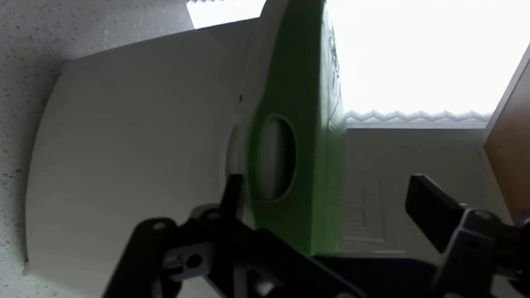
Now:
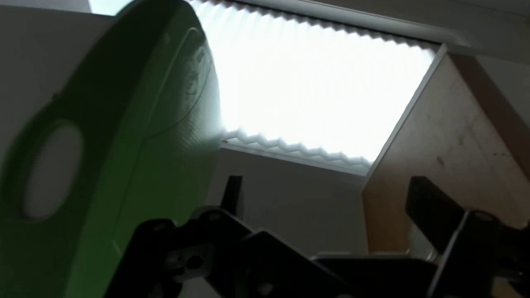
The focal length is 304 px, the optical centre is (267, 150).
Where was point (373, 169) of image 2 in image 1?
[494, 119]
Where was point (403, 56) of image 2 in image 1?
out of view
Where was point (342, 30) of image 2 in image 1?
out of view
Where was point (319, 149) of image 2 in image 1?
[419, 111]
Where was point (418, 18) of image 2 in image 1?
out of view
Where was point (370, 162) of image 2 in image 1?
[483, 114]
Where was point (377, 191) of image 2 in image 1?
[506, 140]
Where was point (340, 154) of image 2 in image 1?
[445, 111]
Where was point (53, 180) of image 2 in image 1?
[260, 154]
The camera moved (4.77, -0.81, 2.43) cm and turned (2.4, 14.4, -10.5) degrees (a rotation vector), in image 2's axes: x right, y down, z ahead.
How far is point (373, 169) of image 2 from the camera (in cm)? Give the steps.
In image 1: (494, 119)
Lens distortion: small
With the camera's turn undone = (494, 119) rotated by (-2.4, -14.4, 10.5) degrees = (393, 165)
Parallax in x = 393 − 373 = 20 px
Pixels from centre = 393 − 267 = 126 px
Depth = (focal length × move right − pixels from centre × move ahead) / parallax = (304 × 4.77 − 126 × 2.43) / 20 = (1450.08 − 306.18) / 20 = 1143.9 / 20 = 57.2 cm
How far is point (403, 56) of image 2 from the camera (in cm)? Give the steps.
In image 1: out of view, so can't triangulate
Estimated depth ≈ 126.2 cm
